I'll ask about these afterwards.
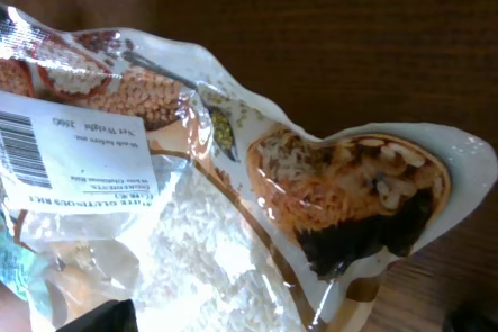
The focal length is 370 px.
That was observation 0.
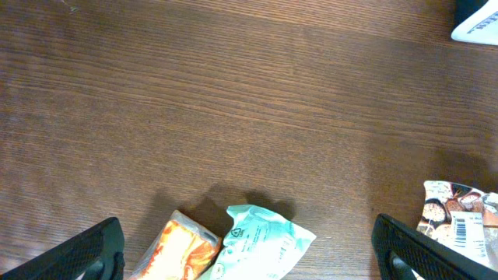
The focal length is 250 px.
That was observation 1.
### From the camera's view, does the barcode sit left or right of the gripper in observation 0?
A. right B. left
B

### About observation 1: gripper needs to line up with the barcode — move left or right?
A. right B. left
A

